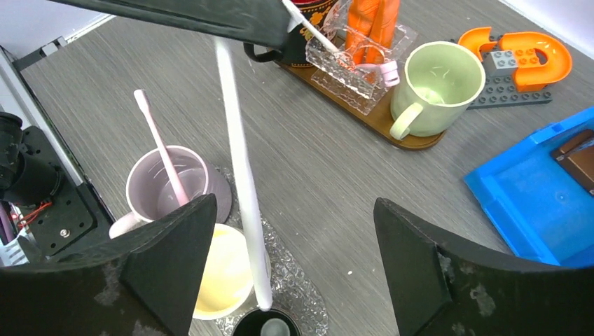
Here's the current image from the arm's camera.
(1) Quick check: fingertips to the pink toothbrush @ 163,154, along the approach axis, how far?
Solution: About 14.3 cm.
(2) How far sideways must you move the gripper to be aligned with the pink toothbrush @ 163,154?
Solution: 14.8 cm to the left.
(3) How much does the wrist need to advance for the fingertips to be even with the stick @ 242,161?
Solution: About 1.0 cm.
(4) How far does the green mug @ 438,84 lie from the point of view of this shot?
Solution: About 39.3 cm.
